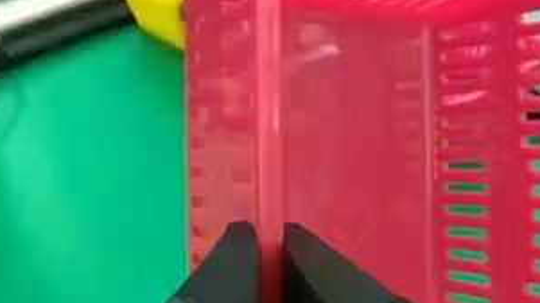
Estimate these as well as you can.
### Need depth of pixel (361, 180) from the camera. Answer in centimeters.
18.8 cm.

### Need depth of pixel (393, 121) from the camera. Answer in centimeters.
19.4 cm.

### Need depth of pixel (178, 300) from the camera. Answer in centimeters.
7.2 cm.

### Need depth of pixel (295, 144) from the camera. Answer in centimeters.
18.0 cm.

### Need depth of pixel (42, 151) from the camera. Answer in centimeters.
42.2 cm.

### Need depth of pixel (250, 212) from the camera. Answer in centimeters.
10.8 cm.

